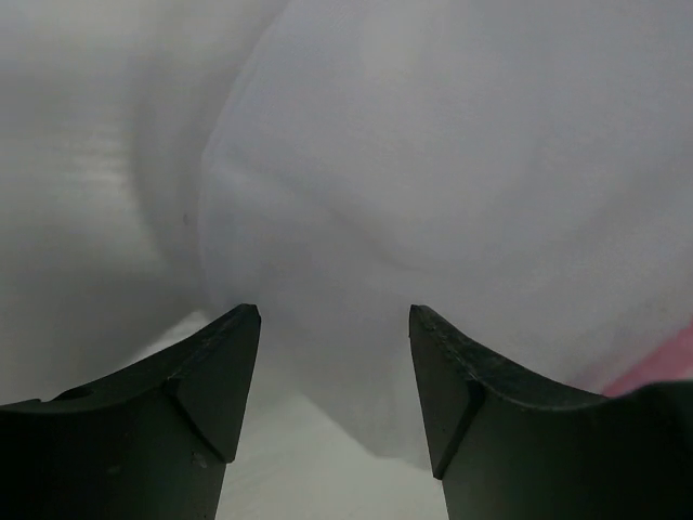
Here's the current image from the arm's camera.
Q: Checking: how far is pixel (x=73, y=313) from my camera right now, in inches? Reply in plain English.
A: Pixel (x=73, y=313) is at a depth of 4.9 inches.
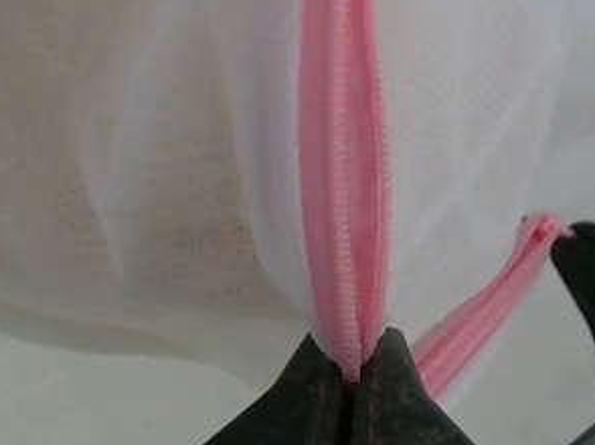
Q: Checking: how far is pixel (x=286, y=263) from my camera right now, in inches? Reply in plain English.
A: Pixel (x=286, y=263) is at a depth of 5.5 inches.
